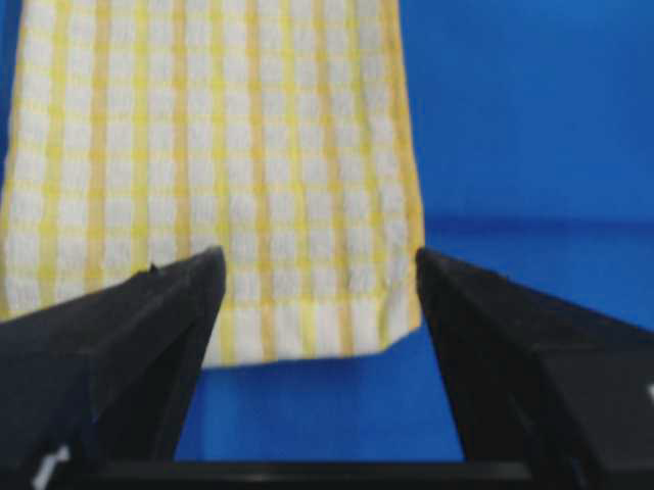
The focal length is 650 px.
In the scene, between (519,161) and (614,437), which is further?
(519,161)

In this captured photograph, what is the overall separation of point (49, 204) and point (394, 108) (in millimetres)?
125

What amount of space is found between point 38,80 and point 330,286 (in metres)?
0.118

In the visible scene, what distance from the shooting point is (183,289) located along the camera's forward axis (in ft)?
0.430

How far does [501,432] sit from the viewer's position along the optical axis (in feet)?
0.406

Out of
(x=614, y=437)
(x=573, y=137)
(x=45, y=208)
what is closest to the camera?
(x=614, y=437)

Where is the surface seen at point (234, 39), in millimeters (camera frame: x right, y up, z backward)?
(-30, 74, -237)

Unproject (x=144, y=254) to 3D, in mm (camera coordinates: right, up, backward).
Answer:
(-55, -4, -209)

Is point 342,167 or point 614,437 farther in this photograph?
point 342,167

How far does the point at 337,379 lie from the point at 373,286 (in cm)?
3.3

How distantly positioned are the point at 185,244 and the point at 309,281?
0.140ft

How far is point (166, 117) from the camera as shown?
0.223 metres

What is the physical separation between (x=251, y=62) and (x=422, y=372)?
126 millimetres

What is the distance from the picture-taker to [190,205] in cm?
21.6

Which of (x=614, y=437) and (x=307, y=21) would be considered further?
(x=307, y=21)

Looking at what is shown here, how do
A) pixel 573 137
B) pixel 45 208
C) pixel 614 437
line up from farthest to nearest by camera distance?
pixel 573 137
pixel 45 208
pixel 614 437

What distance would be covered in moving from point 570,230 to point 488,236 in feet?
0.114

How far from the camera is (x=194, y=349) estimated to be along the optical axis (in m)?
0.143

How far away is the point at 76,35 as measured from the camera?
221 mm

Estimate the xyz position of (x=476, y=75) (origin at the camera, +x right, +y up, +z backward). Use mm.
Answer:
(64, 66, -258)

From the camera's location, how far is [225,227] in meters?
0.217

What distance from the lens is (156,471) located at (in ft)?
0.301

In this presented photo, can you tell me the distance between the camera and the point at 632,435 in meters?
0.082
